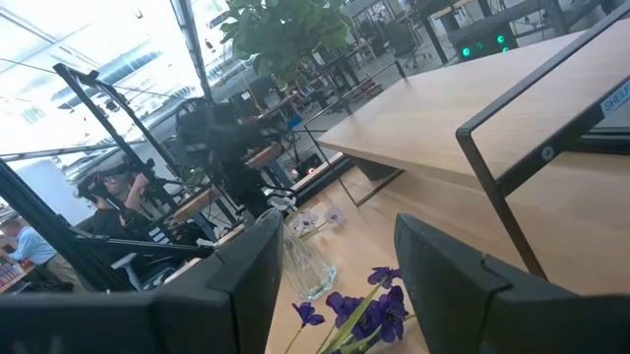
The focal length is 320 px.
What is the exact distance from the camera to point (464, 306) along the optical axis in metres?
0.068

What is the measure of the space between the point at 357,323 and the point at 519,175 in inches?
7.23

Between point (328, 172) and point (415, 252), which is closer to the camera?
point (415, 252)

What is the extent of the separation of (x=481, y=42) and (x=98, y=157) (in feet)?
14.291

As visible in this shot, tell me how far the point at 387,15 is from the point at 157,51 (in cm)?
274.2

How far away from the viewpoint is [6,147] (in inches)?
126.11

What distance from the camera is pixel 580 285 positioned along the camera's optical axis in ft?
0.800

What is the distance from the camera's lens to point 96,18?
3.442 m

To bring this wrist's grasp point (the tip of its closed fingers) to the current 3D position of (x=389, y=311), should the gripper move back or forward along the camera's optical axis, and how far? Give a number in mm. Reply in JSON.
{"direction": "forward", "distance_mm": 147}

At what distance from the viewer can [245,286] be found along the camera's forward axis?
6.3 centimetres

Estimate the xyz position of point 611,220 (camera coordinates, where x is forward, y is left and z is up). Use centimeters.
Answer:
(27.4, -26.2, -3.9)

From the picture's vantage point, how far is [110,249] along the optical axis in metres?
0.699

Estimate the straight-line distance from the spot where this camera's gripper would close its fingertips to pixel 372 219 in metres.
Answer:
0.422

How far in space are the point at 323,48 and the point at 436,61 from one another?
10.864 ft

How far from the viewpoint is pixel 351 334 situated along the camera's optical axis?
27.8 cm

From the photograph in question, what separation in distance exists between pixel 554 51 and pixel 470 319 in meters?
0.299

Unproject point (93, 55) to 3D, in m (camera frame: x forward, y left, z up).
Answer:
(3.555, 2.523, 1.381)

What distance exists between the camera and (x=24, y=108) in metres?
3.271

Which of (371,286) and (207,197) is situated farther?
(207,197)

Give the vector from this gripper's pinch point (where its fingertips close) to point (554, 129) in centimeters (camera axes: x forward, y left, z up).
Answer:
(7.0, -12.7, 4.6)

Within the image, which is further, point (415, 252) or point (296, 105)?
point (296, 105)

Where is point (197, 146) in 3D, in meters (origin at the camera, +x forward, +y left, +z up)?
(0.563, 0.209, 0.055)

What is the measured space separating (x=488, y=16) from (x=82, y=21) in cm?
421.3

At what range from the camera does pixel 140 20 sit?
11.848 ft

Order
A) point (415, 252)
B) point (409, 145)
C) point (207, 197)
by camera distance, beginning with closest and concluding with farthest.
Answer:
point (415, 252)
point (409, 145)
point (207, 197)

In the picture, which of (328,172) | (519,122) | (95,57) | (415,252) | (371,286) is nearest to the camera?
(415,252)

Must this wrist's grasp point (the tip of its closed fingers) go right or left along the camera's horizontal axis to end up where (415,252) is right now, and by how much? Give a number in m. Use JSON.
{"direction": "right", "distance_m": 0.019}
